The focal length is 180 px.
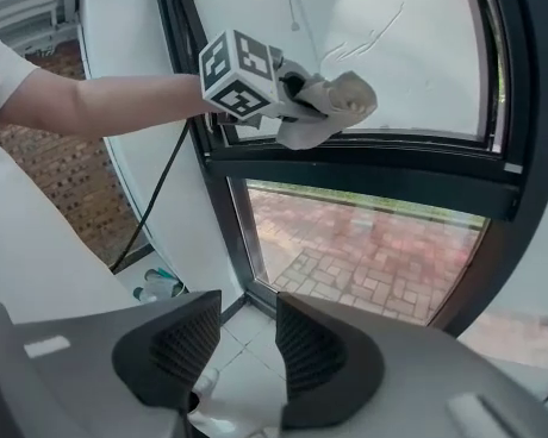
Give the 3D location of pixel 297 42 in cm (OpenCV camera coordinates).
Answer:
(7.6, -45.2, 34.8)

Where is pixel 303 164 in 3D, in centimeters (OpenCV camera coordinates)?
(6.9, -12.5, 40.8)

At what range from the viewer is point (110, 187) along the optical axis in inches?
46.43

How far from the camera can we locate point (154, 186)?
557 mm

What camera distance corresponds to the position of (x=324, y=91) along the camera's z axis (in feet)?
0.692

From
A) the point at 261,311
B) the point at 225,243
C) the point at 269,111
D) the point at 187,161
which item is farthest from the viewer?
the point at 261,311

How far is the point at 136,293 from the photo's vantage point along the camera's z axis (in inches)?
42.64

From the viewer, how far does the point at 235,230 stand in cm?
86.6

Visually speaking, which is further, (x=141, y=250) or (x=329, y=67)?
(x=141, y=250)

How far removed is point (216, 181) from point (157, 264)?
1.251 m

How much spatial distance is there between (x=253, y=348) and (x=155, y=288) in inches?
31.29

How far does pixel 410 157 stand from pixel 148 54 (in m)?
0.782

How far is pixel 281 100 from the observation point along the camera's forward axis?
0.211 metres

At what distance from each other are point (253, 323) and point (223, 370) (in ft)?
0.995

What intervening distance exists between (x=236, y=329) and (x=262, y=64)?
1.132m

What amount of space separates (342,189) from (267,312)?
852mm

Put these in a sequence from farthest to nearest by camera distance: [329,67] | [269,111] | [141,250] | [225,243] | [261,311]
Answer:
[141,250] > [261,311] > [225,243] > [329,67] > [269,111]

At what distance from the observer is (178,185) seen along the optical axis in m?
0.623

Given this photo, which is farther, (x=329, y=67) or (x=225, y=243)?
(x=225, y=243)

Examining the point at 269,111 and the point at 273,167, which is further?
the point at 273,167

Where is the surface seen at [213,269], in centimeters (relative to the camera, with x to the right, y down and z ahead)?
(-29.8, 25.9, 86.0)

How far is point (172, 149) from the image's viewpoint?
0.567 m

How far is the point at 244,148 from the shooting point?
19.73 inches
